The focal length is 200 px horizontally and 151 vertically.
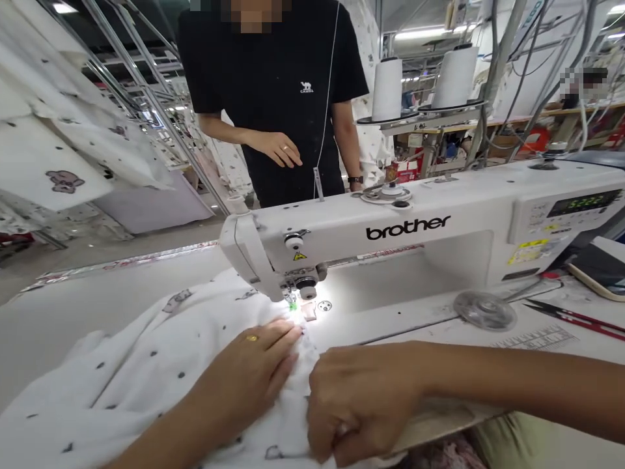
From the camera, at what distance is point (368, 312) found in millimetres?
308

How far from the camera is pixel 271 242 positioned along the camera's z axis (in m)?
0.190

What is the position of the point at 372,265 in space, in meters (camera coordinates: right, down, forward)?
(0.120, 0.082, 0.399)

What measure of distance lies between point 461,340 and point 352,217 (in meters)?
0.258

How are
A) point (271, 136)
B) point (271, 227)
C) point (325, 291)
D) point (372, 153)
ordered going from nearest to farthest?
point (271, 227), point (325, 291), point (271, 136), point (372, 153)

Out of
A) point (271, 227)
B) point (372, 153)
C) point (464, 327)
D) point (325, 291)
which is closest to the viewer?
point (271, 227)

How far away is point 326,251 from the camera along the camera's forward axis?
20.7cm

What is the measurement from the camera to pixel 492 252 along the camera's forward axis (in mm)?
254

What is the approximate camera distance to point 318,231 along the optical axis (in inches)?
7.60

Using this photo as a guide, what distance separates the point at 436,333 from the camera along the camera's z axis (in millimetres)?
263

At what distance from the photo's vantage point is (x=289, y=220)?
0.201m

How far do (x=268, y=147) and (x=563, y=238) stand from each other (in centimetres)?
60.3

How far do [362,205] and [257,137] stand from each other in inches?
18.89

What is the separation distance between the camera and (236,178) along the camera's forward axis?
6.831 ft

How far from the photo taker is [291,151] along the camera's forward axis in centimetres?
52.6

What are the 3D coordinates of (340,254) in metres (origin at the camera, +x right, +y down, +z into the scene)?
(0.030, 0.028, 0.212)

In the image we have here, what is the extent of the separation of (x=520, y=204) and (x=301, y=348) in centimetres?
33.6

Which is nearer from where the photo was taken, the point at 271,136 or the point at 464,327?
the point at 464,327

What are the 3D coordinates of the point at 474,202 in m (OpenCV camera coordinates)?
(0.164, -0.043, 0.197)

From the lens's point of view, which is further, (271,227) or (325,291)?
(325,291)

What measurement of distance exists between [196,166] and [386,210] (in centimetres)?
247.5

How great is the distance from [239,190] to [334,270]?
2.185m

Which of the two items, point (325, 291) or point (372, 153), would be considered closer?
point (325, 291)
